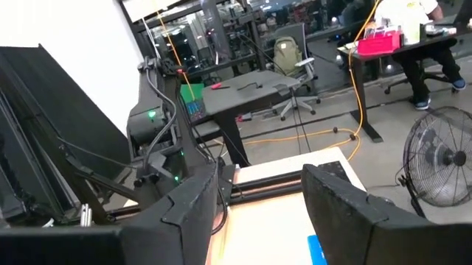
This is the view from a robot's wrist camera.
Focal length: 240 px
Let's figure out how wide the red basket is. Reply in plain English.

0.17 meters wide.

